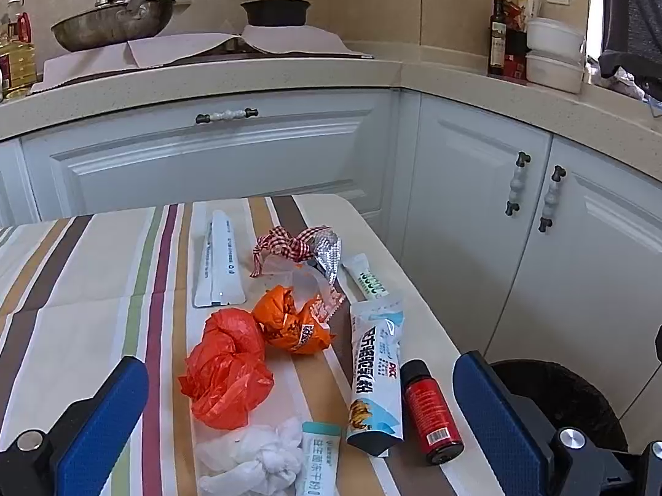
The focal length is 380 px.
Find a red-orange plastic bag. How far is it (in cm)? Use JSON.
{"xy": [227, 378], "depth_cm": 19.8}
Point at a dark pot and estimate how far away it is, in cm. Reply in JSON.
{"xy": [271, 12], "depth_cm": 82.7}
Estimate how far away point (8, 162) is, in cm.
50.5
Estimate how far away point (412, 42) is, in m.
0.843
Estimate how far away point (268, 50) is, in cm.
66.2
